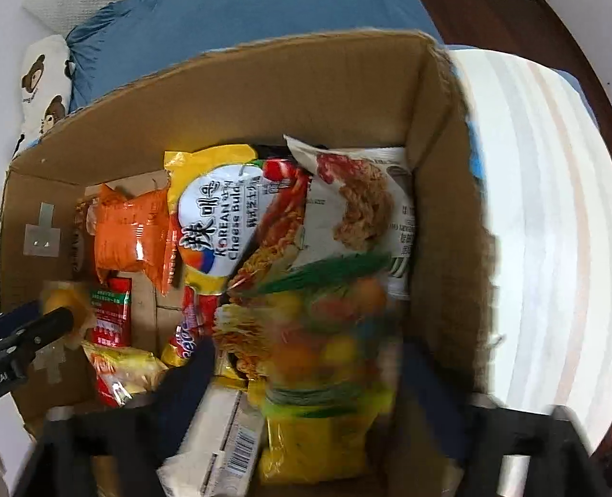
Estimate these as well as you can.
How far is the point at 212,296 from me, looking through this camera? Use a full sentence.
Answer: From the lens, the point at 212,296 is about 16.5 centimeters away.
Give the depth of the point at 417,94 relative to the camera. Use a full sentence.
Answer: Along the camera's viewing axis, the point at 417,94 is 11.9 centimeters out.
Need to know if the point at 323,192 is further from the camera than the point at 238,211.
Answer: no
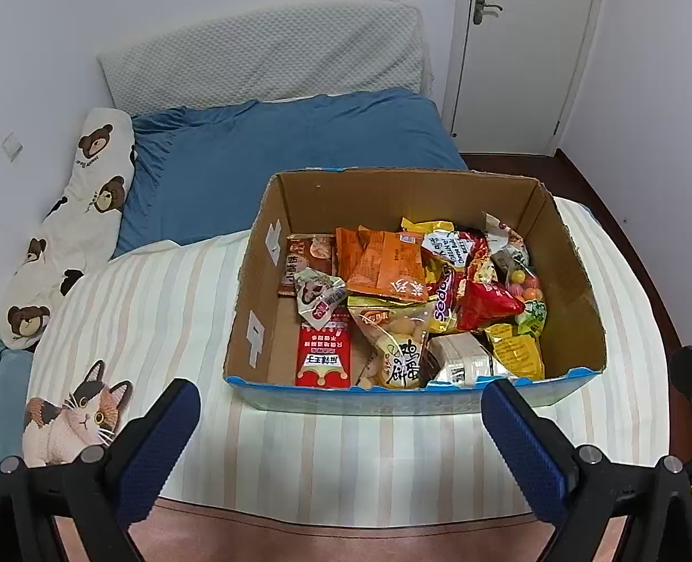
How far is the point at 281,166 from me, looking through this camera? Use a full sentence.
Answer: From the lens, the point at 281,166 is about 101.6 centimeters away.
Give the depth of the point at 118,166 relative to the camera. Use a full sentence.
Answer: Along the camera's viewing axis, the point at 118,166 is 98.3 centimeters out.
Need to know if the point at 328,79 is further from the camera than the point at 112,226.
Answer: yes
